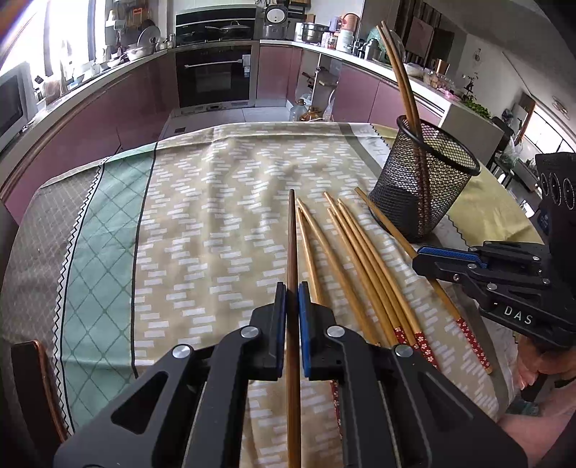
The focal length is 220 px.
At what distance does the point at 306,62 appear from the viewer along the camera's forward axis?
154.8cm

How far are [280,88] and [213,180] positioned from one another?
7.773ft

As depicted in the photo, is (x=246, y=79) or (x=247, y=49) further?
(x=246, y=79)

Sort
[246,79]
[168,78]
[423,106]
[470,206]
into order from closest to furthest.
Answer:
[470,206]
[423,106]
[168,78]
[246,79]

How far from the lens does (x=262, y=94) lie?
2051 mm

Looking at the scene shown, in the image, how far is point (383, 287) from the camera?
161 mm

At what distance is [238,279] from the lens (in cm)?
15.7

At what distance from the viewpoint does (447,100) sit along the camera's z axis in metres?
0.524

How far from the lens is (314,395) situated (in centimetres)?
11.1

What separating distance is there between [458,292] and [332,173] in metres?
0.193

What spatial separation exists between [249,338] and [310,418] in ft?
0.271

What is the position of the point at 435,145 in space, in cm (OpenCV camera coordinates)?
(15.5, -9.3, 18.7)

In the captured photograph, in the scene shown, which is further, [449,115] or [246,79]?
[246,79]

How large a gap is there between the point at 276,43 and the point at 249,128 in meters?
2.142

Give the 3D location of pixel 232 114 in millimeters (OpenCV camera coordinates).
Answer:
(-596, -1209, 1983)

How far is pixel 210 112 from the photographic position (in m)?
1.985

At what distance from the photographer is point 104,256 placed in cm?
14.6

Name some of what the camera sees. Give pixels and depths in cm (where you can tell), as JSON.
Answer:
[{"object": "built-in oven", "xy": [215, 73], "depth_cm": 169.6}, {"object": "dark brown chopstick", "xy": [292, 237]}, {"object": "patterned tablecloth", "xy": [201, 202], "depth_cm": 19.8}]
